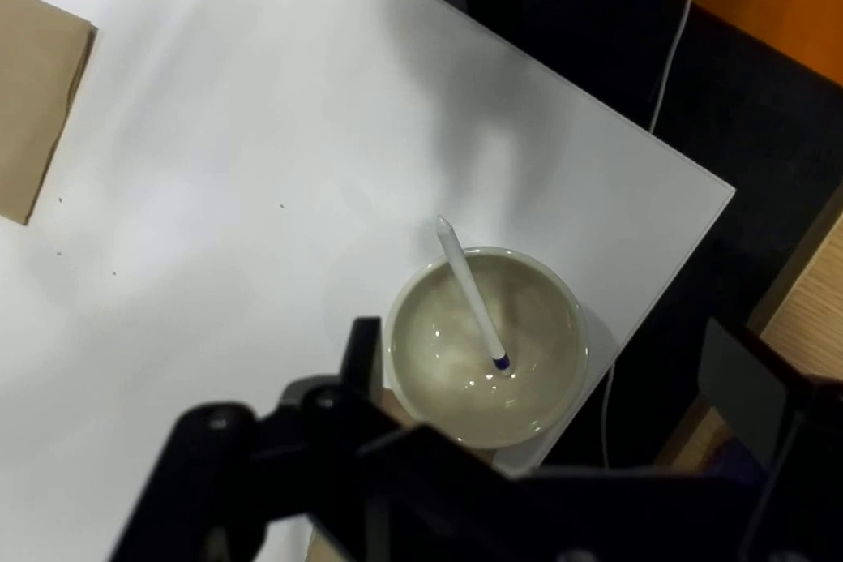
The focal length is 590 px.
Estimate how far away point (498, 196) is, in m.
0.43
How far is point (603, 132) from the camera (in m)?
0.42
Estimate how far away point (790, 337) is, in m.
0.44
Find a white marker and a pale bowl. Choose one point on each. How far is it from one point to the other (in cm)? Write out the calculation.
White marker: pixel (472, 294), depth ≈ 40.2 cm
Pale bowl: pixel (425, 366), depth ≈ 42.8 cm
Difference in the image plane ≈ 6.2 cm
Depth difference = 42.8 - 40.2 = 2.6 cm
Total distance = sqrt(difference in the image plane^2 + depth difference^2) = sqrt(6.2^2 + 2.6^2) = 6.7 cm
